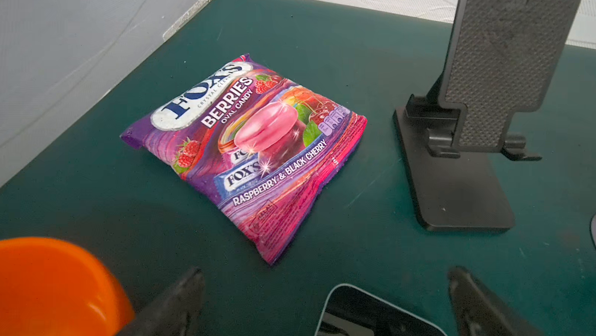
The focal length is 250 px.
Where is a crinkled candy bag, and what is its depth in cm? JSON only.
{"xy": [251, 137], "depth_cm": 18.8}
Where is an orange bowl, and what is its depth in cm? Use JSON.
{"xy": [51, 302], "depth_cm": 11.1}
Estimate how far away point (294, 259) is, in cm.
16.5
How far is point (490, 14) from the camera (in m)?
0.14
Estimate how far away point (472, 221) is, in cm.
18.0
